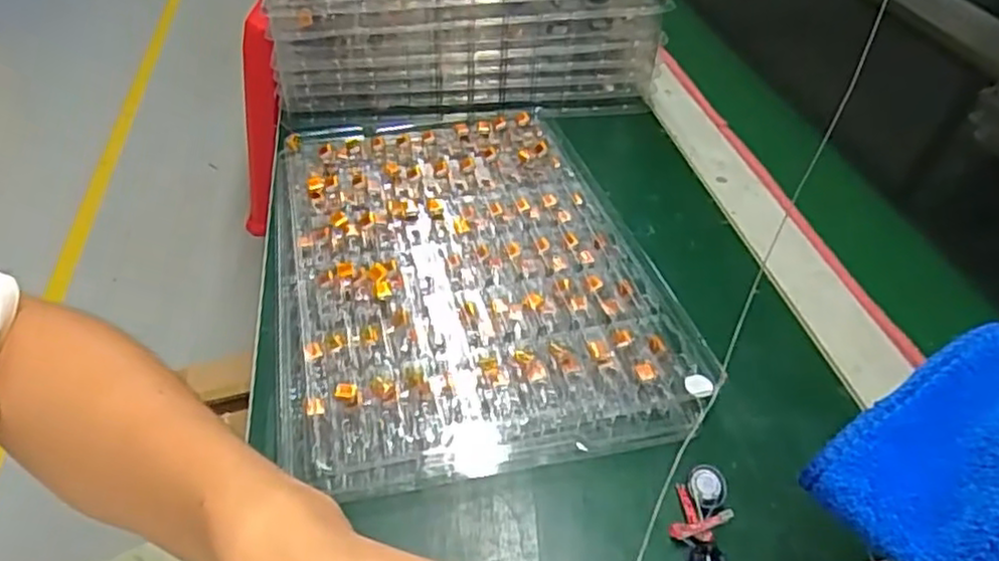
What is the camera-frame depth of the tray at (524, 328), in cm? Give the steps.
Edge pixels: (277, 359), (719, 362)
Actual size parallel to the image plane ≈ 25.8 cm
Size in the image = √((719 − 277)² + (362 − 359)²) = 442 px
Focal length ≈ 680 px
Depth = focal length × actual size ÷ size in the image = 680 × 25.8 ÷ 442 = 39.7 cm
